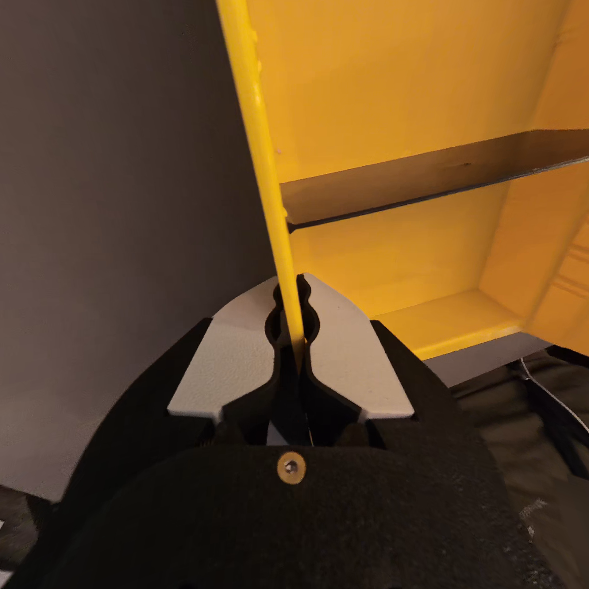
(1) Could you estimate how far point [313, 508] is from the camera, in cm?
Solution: 4.4 cm
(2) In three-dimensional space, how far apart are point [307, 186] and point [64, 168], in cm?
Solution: 12.7 cm
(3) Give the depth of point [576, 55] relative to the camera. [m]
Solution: 0.142 m
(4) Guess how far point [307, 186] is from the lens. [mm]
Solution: 143 mm
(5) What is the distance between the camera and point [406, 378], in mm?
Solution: 72 mm
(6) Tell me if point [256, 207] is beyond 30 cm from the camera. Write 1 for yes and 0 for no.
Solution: 0
